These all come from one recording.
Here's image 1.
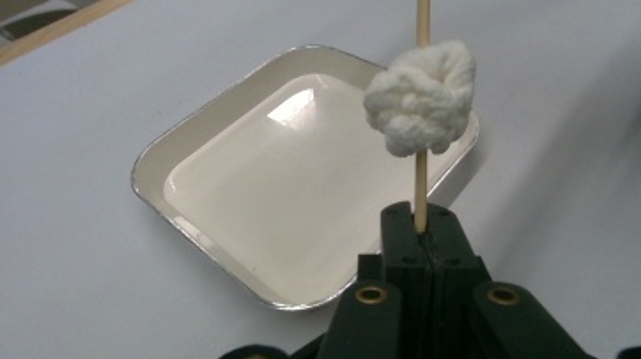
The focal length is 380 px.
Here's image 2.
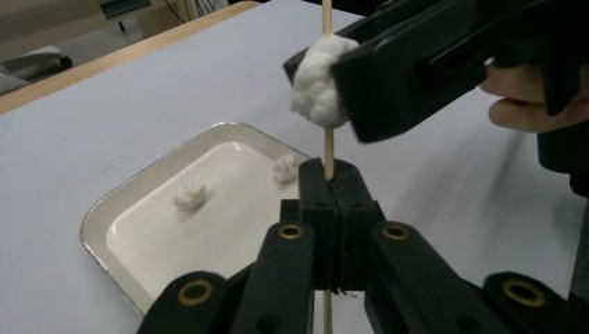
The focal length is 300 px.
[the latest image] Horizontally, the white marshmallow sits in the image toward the left.
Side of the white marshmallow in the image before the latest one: right.
